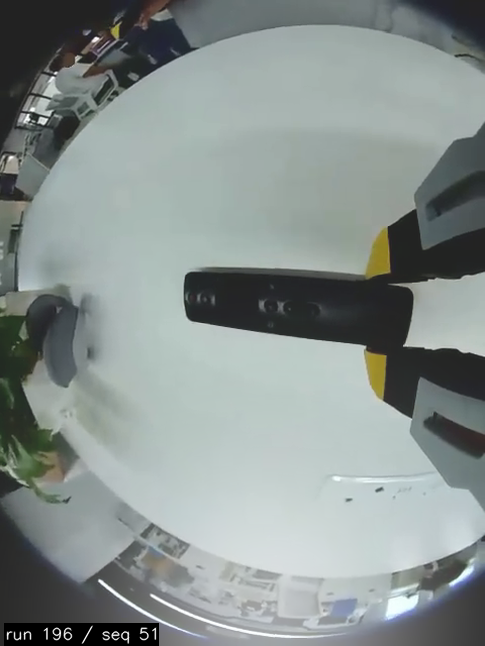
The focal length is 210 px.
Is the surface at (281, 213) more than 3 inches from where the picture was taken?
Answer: yep
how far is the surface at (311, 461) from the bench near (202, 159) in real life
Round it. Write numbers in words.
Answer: eleven inches
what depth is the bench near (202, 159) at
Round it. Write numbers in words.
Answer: six inches
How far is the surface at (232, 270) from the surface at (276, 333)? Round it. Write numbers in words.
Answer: two inches
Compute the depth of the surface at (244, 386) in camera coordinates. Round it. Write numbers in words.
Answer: six inches
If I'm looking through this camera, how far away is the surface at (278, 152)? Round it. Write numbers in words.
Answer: five inches
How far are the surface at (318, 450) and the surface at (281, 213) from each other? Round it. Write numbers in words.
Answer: seven inches
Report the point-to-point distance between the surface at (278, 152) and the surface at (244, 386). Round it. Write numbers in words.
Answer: seven inches
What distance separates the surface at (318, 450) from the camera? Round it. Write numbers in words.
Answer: six inches
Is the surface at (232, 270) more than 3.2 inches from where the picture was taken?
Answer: yep
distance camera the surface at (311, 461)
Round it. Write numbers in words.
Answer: six inches
